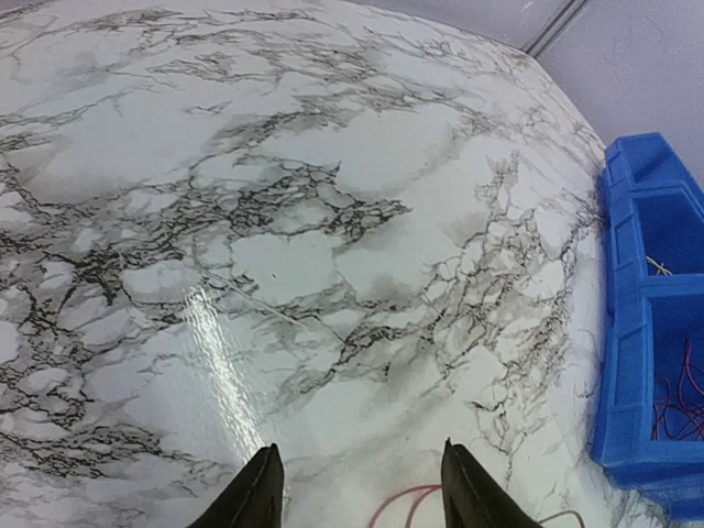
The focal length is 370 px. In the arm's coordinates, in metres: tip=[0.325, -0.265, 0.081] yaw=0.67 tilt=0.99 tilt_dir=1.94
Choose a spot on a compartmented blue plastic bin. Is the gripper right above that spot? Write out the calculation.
Compartmented blue plastic bin: at (653, 198)
Spot straight below the gripper: (296, 460)
Gap right in the image ~ 0.359 m
Gap up in the image ~ 0.223 m
Image right, in the arm's axes = (cos(yaw), sin(yaw)) = (cos(0.67), sin(0.67)) = (0.784, 0.621)
Image up, in the arm's axes = (-sin(yaw), cos(yaw)) = (-0.621, 0.784)
Move = gap right * image right + gap up * image up = 0.359 * (0.784, 0.621) + 0.223 * (-0.621, 0.784) = (0.143, 0.398) m
Target = tip + move = (0.325, -0.265) + (0.143, 0.398) = (0.468, 0.133) m
Length of the move = sqrt(0.143**2 + 0.398**2) = 0.423 m
Lined up (within 0.02 m)? 0.423 >= 0.02, so no
